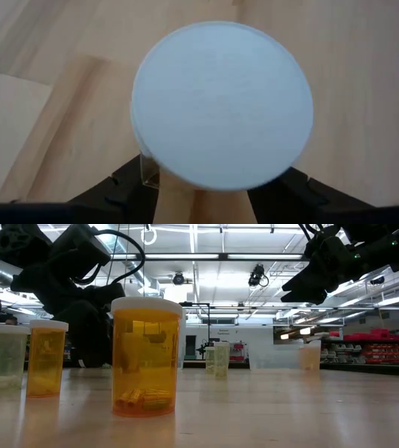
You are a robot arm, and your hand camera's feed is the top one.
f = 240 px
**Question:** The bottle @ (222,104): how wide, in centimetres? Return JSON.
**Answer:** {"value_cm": 4.7}

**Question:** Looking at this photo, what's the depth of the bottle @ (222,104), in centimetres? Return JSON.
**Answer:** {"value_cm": 6.1}

